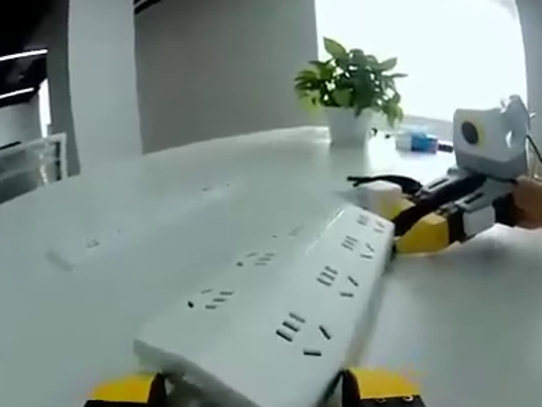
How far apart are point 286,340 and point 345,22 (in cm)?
261.1

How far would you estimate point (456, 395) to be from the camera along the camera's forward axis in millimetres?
97

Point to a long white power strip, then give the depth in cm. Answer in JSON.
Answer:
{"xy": [275, 307], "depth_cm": 12.8}

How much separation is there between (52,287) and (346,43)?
2.549 metres

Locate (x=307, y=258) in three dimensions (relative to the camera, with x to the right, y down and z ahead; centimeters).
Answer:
(2.2, 3.2, 16.8)

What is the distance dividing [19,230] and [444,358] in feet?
1.685

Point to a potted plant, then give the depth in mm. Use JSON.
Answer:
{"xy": [351, 88], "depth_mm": 830}

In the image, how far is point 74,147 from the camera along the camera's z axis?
2623mm

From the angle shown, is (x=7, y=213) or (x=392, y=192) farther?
(x=7, y=213)

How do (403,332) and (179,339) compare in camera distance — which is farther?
(403,332)

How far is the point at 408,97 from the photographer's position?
2.002m

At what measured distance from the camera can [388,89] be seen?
0.890 meters

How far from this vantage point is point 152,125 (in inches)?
144.77

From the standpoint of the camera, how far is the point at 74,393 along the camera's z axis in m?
0.096

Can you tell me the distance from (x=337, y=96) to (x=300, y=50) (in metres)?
1.852

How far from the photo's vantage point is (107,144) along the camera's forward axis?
2952 mm

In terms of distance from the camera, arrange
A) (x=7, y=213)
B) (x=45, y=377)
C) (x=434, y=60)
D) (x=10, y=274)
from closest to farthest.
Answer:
(x=45, y=377) < (x=10, y=274) < (x=7, y=213) < (x=434, y=60)

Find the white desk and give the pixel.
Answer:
(508, 348)

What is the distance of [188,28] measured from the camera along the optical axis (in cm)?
290.8

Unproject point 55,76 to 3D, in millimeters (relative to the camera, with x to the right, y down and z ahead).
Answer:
(-2431, -1605, 2452)
